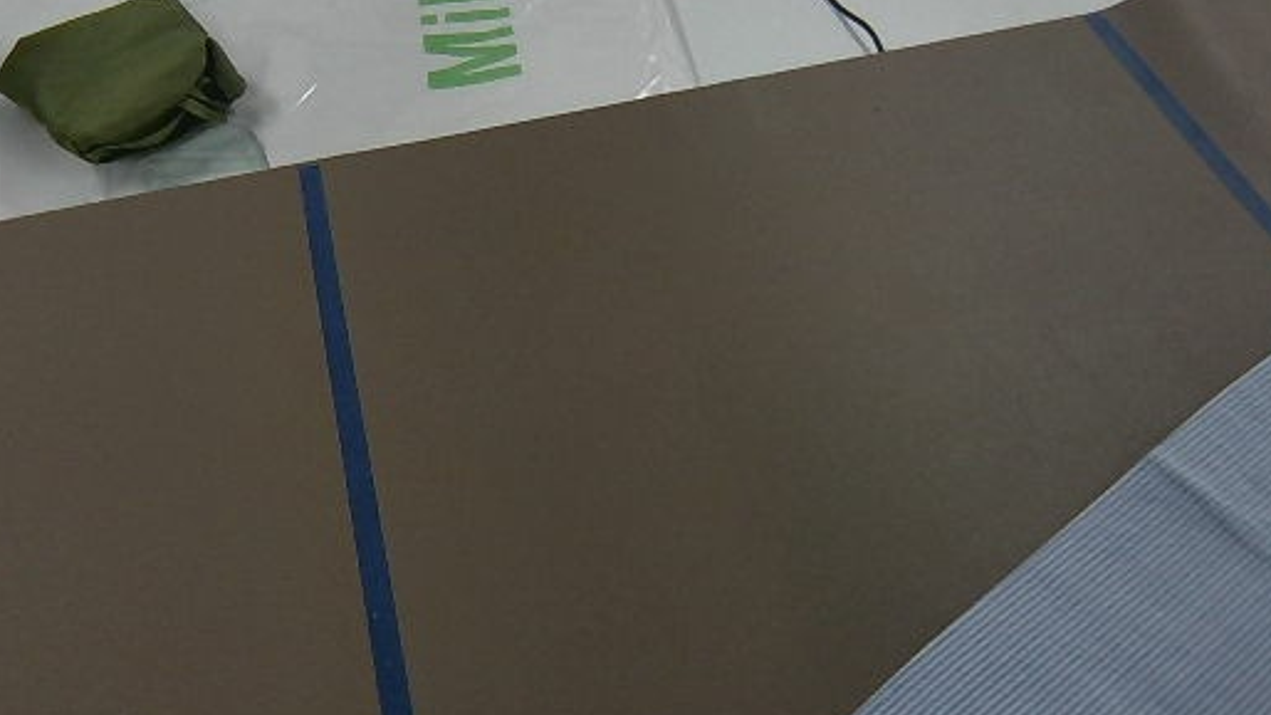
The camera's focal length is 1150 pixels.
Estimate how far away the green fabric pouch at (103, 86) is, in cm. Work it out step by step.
Physical span ≈ 11.2 cm
Opposite edges: (31, 111), (221, 48)
Span in pixels = √((221 − 31)² + (111 − 48)²) = 200 px
Depth = focal length × physical span / span in pixels = 1150 × 11.2 / 200 = 64.4 cm
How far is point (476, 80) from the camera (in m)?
0.723
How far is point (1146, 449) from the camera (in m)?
0.430
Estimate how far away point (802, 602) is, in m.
0.395
